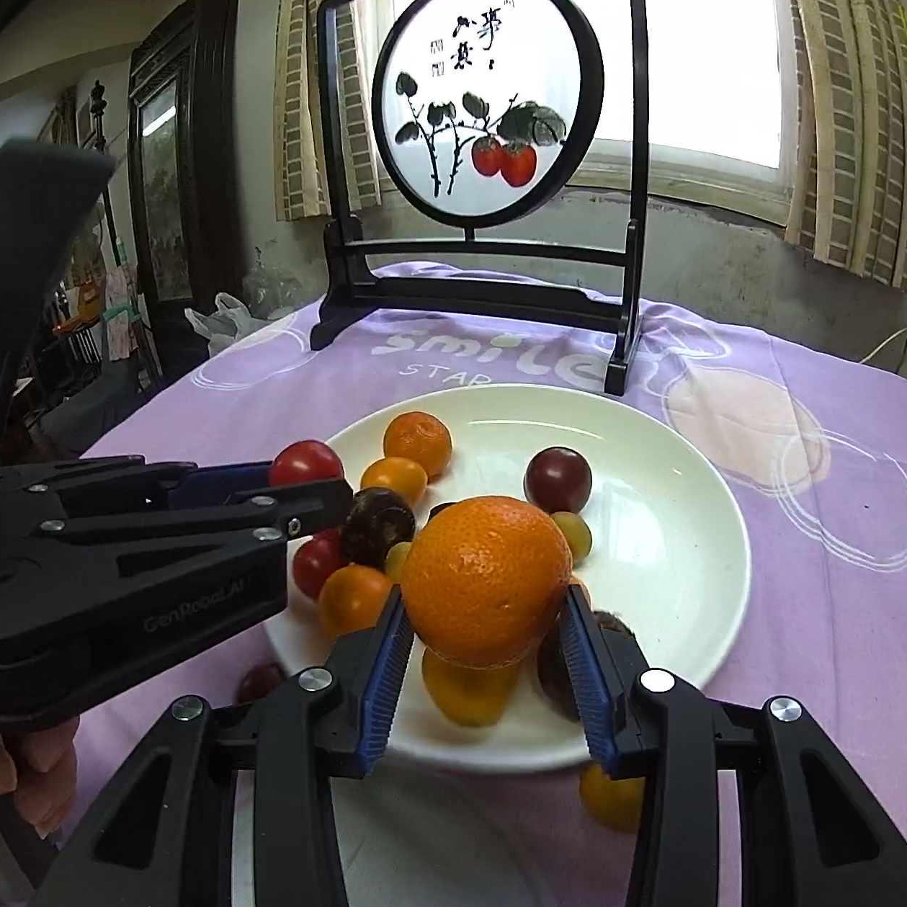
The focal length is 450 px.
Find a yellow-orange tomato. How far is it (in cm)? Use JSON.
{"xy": [403, 476], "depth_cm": 24.1}
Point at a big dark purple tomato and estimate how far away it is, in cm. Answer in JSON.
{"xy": [559, 479], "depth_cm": 22.9}
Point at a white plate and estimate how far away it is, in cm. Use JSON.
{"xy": [667, 564], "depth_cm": 21.8}
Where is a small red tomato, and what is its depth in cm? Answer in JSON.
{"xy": [307, 459], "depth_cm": 15.4}
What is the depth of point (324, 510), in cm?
13.9
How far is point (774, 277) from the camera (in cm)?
76.1
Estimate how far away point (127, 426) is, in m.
0.351
